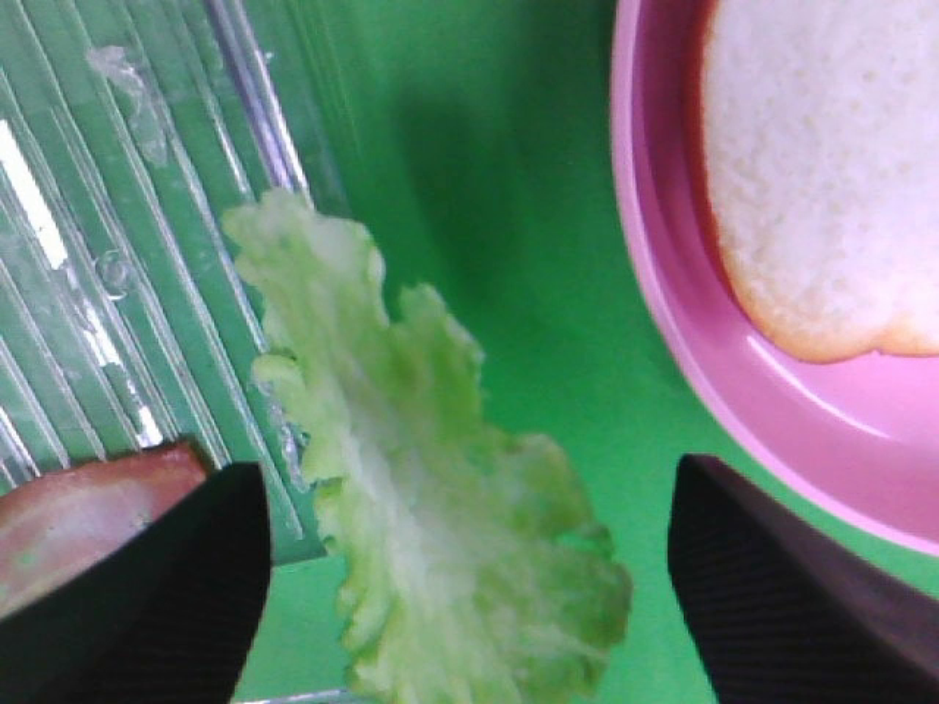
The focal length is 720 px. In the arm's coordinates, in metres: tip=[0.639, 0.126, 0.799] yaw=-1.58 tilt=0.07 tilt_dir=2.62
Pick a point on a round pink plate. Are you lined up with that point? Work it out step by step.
Round pink plate: pixel (845, 431)
Going straight down, the gripper lands at: (466, 510)
Gap right in the picture ~ 0.085 m
Gap up in the picture ~ -0.010 m (as if seen from straight overhead; perspective puts the point's pixel above the landing spot)
Picture right, in the arm's axes = (cos(yaw), sin(yaw)) = (cos(-1.58), sin(-1.58)) = (-0.009, -1.000)
Picture up, in the arm's axes = (-sin(yaw), cos(yaw)) = (1.000, -0.009)
Move = gap right * picture right + gap up * picture up = 0.085 * (-0.009, -1.000) + (-0.010) * (1.000, -0.009) = (-0.011, -0.085) m
Goal = tip + move = (0.639, 0.126) + (-0.011, -0.085) = (0.628, 0.041) m
Distance to move = sqrt((-0.011)**2 + (-0.085)**2) = 0.086 m
Lined up (within 0.02 m)? 0.086 >= 0.02, so no
